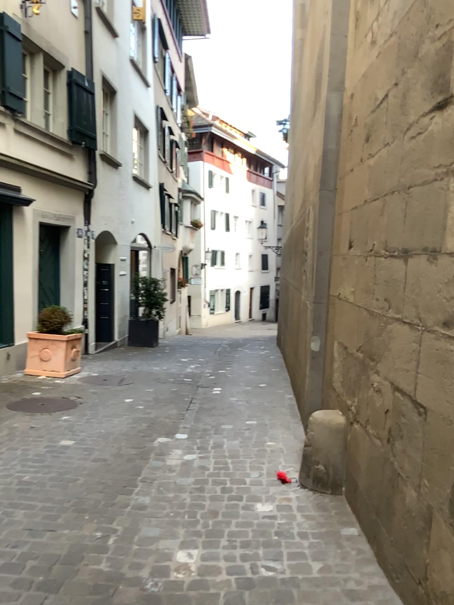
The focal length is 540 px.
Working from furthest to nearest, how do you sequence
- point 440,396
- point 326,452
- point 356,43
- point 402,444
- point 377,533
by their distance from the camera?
point 356,43 > point 326,452 > point 377,533 > point 402,444 > point 440,396

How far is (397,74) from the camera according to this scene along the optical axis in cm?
265

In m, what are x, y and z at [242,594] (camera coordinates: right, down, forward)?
(0.06, 1.21, 2.23)

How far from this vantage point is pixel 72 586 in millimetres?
2256

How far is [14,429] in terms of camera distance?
4.35 m

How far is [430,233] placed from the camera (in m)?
2.08

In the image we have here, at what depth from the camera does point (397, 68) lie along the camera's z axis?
2.66m

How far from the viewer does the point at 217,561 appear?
98.1 inches

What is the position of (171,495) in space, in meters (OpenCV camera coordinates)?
(-0.33, 1.16, 3.23)

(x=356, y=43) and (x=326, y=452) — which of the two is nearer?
(x=326, y=452)

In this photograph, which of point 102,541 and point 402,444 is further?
point 102,541

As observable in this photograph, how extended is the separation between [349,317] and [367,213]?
0.74 metres

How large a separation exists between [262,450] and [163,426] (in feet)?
3.27

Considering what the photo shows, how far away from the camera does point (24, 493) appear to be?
3.17 metres

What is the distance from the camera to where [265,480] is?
138 inches

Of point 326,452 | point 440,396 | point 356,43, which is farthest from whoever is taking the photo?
point 356,43

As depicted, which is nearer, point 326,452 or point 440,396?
point 440,396

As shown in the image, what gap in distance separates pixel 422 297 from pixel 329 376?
2.05m

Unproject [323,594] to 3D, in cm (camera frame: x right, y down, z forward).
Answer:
(40, 121, 224)

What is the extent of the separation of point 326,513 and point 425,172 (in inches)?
75.5

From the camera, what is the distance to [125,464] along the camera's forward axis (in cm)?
371

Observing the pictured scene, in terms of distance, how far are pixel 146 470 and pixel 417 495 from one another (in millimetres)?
2039

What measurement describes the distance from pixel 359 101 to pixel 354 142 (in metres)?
0.26
